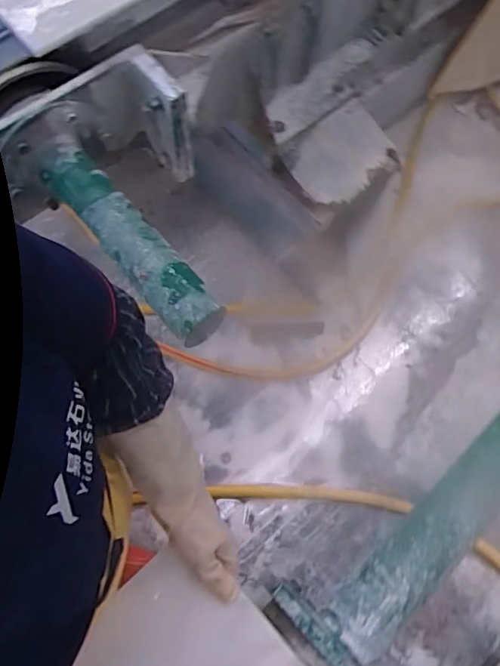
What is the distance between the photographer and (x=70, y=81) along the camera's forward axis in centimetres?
83.1

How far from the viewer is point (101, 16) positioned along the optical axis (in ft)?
2.711

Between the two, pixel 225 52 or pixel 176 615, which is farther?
pixel 225 52

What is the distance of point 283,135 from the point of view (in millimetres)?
1212

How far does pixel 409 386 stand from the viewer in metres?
1.413

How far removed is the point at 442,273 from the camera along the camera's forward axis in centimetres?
157.7

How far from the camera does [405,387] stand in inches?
55.56

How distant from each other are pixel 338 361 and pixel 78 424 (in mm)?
1166

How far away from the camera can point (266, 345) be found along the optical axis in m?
1.462

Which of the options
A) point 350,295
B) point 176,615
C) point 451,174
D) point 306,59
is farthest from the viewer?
point 451,174

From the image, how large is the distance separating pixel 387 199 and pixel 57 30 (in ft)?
3.696

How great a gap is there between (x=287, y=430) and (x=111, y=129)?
82.5 cm

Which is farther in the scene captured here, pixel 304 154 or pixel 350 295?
pixel 350 295

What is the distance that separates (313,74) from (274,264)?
1.555 feet

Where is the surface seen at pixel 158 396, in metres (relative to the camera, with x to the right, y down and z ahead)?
(-0.085, 0.059, 0.496)

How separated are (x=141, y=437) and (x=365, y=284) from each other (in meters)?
1.185

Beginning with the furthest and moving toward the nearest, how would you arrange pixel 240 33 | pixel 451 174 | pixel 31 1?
pixel 451 174 > pixel 240 33 > pixel 31 1

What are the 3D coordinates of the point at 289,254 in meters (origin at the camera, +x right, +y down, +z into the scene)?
(0.105, -0.208, 1.420)

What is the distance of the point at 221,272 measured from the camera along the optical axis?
5.072 ft

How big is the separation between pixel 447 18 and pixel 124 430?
4.904 feet

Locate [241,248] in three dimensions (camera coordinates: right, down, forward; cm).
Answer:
(-2.4, -23.6, 149.8)

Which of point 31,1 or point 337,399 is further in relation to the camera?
point 337,399

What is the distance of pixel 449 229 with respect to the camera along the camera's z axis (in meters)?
1.647
